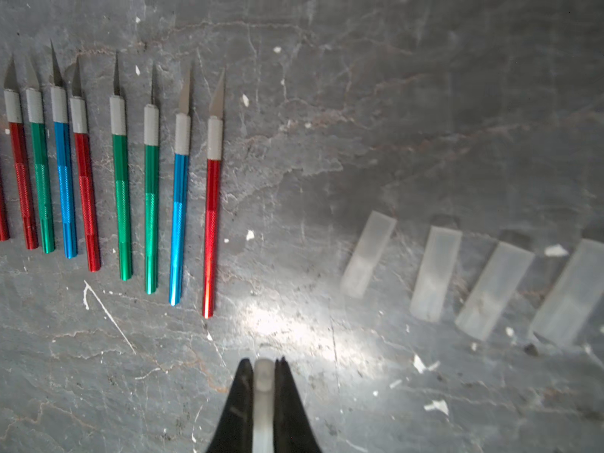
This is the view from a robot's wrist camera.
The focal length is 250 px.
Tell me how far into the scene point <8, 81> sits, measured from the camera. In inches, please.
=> about 6.1 in
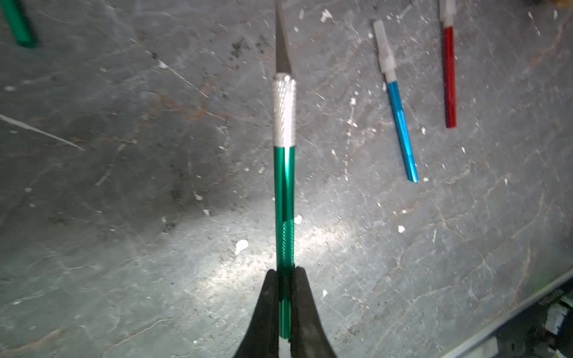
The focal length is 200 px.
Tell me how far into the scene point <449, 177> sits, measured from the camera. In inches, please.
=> about 8.6 in
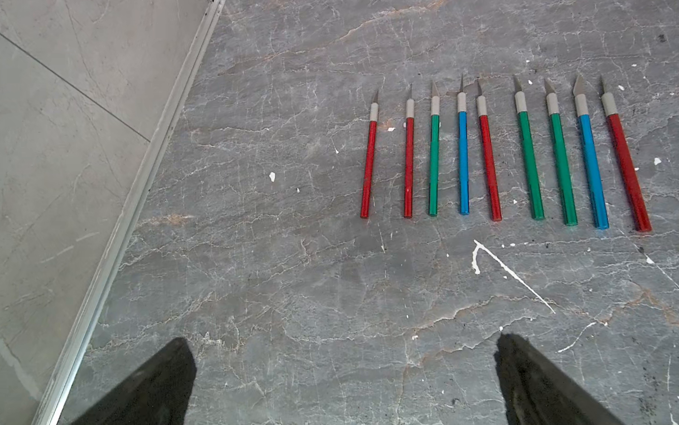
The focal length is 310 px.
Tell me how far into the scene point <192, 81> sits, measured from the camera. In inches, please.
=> about 15.5 in
